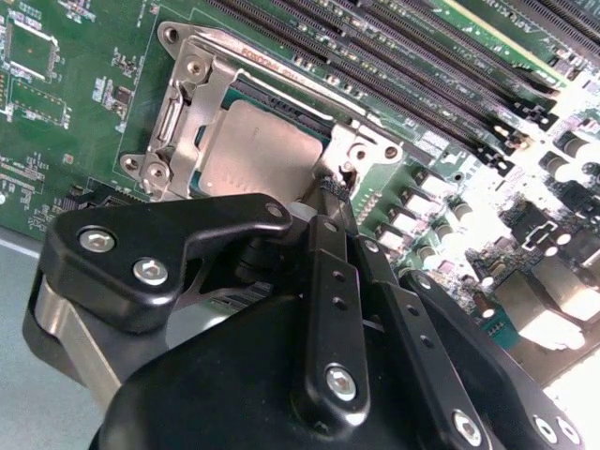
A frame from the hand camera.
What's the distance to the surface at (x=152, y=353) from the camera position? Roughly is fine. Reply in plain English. The z-distance from the camera to the surface at (x=152, y=353) is 0.07 meters.
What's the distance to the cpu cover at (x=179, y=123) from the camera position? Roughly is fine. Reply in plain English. The z-distance from the camera to the cpu cover at (x=179, y=123) is 0.14 meters.
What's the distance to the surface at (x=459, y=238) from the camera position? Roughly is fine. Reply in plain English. The z-distance from the camera to the surface at (x=459, y=238) is 0.17 meters.
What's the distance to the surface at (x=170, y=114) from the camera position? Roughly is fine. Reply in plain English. The z-distance from the camera to the surface at (x=170, y=114) is 0.14 meters.
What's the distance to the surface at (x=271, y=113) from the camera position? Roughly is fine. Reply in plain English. The z-distance from the camera to the surface at (x=271, y=113) is 0.14 meters.
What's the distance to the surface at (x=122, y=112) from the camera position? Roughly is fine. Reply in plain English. The z-distance from the camera to the surface at (x=122, y=112) is 0.15 meters.
